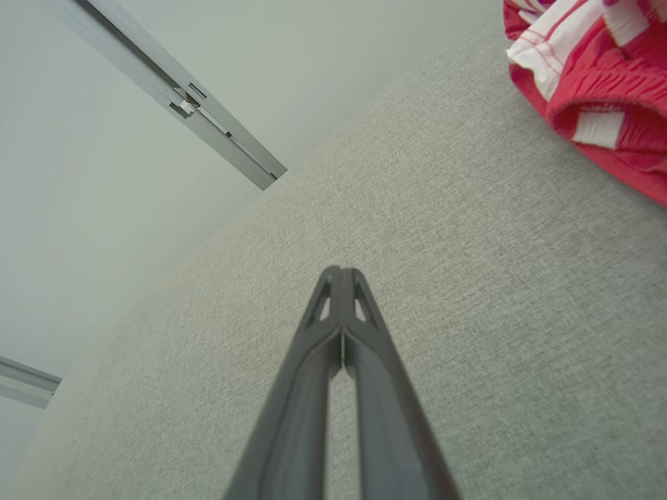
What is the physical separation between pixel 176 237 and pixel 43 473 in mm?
523

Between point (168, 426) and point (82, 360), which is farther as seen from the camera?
point (82, 360)

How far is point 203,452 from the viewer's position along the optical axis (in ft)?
0.73

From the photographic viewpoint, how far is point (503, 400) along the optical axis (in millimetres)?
133

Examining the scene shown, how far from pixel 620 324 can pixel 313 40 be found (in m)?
0.64

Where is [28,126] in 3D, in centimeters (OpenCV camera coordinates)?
(-58.3, -23.8, 63.2)

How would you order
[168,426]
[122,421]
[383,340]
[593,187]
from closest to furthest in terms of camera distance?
1. [383,340]
2. [593,187]
3. [168,426]
4. [122,421]

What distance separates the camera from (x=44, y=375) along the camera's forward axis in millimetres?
1043

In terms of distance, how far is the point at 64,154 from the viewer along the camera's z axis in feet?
2.21

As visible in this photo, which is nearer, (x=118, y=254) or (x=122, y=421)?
(x=122, y=421)

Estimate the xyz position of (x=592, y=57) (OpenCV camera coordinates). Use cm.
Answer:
(10.8, -8.0, 13.9)

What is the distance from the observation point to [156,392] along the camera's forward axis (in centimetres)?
30.1

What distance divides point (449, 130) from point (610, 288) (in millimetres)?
153

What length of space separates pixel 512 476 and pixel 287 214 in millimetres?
261

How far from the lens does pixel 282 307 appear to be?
0.25m

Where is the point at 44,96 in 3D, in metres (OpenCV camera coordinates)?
(-0.531, -0.282, 0.608)

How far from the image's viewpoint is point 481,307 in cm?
15.7

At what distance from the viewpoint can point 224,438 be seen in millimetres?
216

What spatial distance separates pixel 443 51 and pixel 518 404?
33.8 centimetres

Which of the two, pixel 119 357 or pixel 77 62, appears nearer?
pixel 119 357

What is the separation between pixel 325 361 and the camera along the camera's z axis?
0.239ft

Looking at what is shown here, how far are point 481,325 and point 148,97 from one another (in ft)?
2.32

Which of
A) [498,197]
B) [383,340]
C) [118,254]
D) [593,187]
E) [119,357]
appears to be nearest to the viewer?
[383,340]
